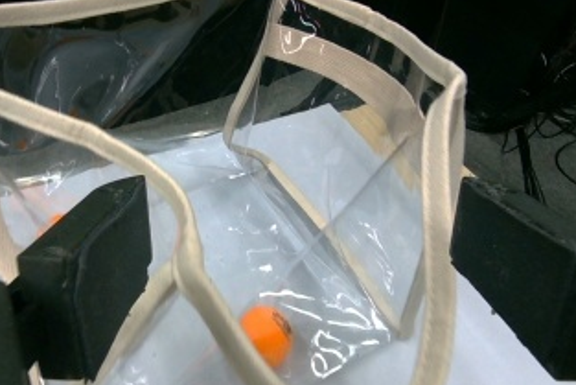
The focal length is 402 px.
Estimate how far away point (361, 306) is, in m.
0.311
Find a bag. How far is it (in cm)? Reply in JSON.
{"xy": [356, 183], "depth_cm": 40.1}
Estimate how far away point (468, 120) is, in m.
1.490
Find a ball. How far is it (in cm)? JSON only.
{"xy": [265, 334], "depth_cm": 25.7}
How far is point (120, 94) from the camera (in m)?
0.272
